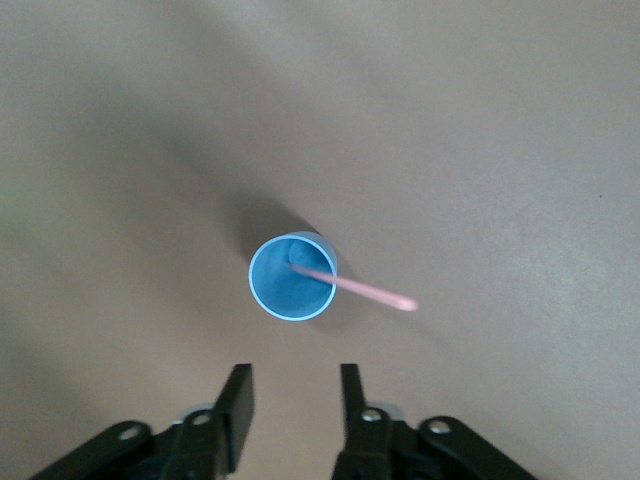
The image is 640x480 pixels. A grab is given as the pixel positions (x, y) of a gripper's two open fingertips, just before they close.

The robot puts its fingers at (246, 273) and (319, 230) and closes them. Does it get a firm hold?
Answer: Yes

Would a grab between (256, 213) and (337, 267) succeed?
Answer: No

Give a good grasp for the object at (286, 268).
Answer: [[258, 243], [334, 302]]

